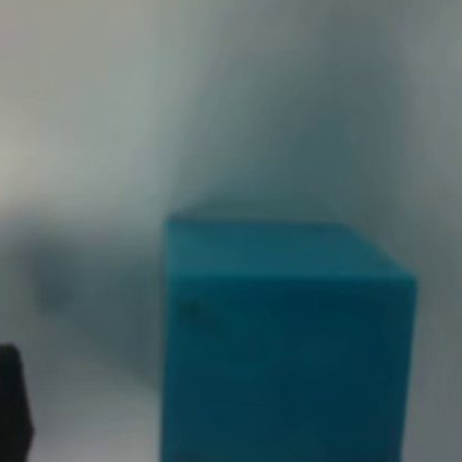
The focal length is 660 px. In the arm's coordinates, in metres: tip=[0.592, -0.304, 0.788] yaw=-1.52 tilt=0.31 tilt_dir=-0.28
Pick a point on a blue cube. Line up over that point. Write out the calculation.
Blue cube: pixel (287, 338)
Where the gripper would land: (264, 366)
Error right in the picture ~ 0.001 m
Error up in the picture ~ 0.011 m
Picture right, in the arm's axes = (cos(yaw), sin(yaw)) = (cos(-1.52), sin(-1.52)) = (0.051, -0.999)
Picture up, in the arm's axes = (-sin(yaw), cos(yaw)) = (0.999, 0.051)
Move = error right * picture right + error up * picture up = 0.001 * (0.051, -0.999) + 0.011 * (0.999, 0.051) = (0.011, 0.000) m
Target = tip + move = (0.592, -0.304) + (0.011, 0.000) = (0.603, -0.304) m
Length of the move = sqrt(0.011**2 + 0.000**2) = 0.011 m
Lined up to begin with (within 0.02 m)? 0.011 < 0.02, so yes
